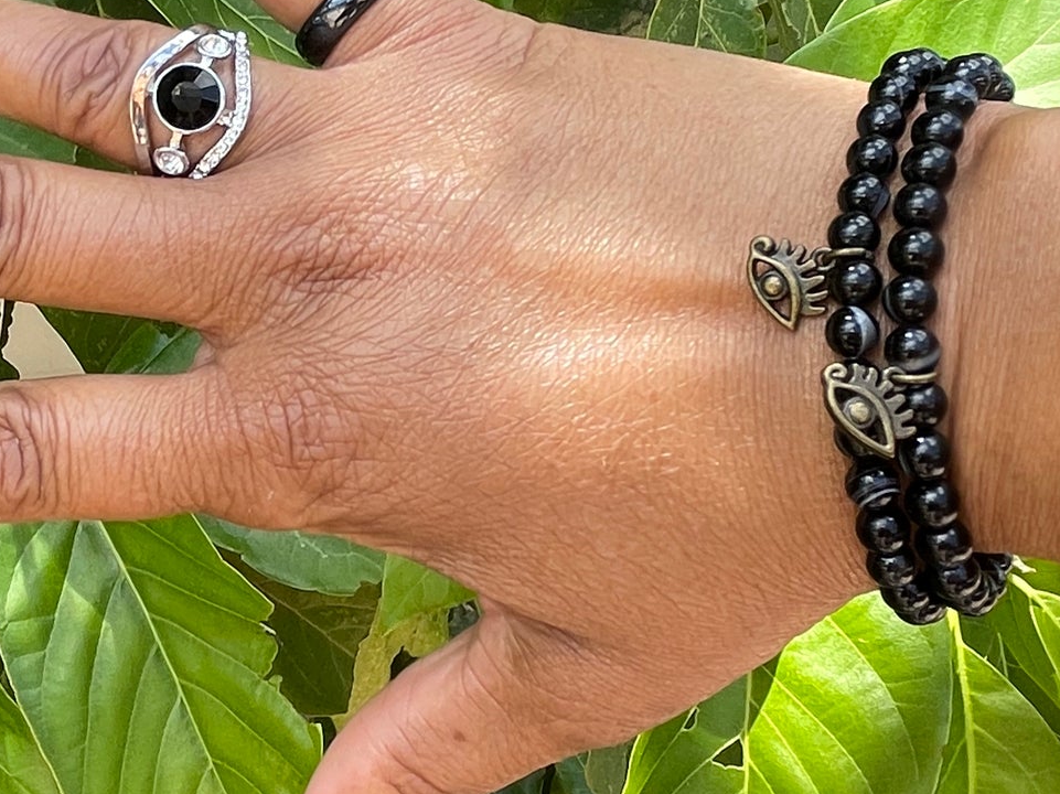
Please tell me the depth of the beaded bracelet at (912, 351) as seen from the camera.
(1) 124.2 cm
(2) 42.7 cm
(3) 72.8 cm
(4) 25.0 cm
4
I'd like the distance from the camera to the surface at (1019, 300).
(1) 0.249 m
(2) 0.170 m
1
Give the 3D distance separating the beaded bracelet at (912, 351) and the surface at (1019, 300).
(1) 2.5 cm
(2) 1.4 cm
2
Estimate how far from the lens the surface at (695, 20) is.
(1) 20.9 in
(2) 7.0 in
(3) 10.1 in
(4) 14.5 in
4
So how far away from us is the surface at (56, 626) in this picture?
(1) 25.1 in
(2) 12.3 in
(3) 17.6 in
2
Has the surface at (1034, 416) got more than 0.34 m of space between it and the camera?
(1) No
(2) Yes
1
